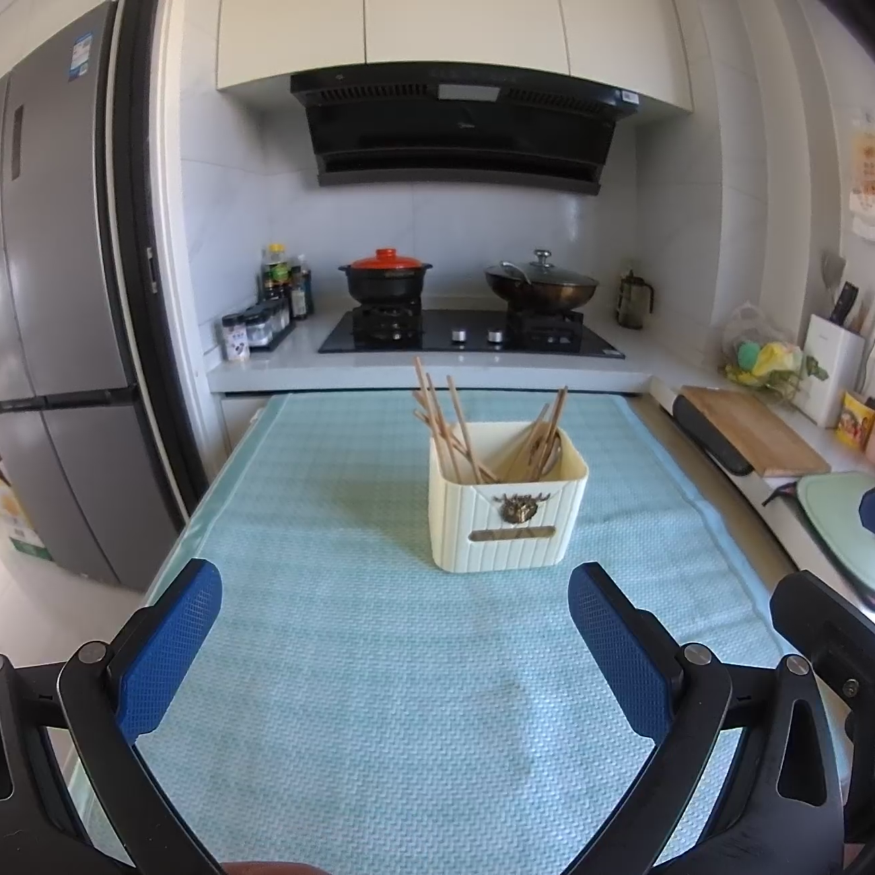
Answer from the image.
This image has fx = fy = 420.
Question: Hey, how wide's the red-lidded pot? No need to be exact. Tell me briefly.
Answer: I'd say 20 cm.

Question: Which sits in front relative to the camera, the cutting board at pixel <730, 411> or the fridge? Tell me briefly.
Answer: The closer one is the cutting board.

